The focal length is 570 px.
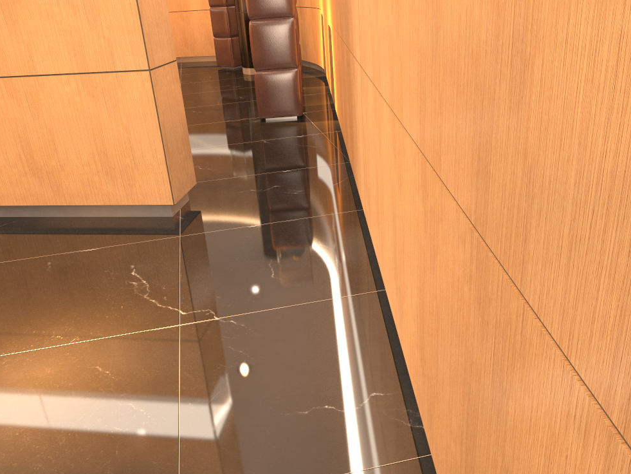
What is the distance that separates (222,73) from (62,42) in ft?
21.0

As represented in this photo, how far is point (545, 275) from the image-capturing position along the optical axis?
702mm

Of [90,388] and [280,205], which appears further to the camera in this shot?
[280,205]

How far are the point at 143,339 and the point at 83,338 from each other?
0.27 m

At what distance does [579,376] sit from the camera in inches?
25.2

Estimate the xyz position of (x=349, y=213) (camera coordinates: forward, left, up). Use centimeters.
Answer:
(356, -21, 15)

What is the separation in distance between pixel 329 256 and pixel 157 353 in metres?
1.07

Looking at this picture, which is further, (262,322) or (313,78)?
(313,78)

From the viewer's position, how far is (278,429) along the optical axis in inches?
74.5

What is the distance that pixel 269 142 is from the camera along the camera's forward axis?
5.27m

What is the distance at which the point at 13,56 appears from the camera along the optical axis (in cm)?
337

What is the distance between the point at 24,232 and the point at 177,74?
1.40 metres

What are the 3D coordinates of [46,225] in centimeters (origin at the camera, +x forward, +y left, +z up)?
(373, 176, 8)

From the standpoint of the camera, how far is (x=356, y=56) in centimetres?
304

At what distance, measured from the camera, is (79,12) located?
126 inches

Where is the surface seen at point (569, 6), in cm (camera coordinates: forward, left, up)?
(59, -26, 24)

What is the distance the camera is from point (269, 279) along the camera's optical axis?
2.84 metres

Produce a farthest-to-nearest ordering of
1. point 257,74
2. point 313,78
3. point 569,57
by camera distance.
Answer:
point 313,78
point 257,74
point 569,57

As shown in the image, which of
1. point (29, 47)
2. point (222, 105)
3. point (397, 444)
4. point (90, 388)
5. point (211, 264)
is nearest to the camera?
point (397, 444)

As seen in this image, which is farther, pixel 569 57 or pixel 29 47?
pixel 29 47

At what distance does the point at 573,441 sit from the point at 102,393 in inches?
73.3

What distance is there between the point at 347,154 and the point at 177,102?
1587mm

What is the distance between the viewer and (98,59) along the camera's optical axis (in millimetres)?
3294
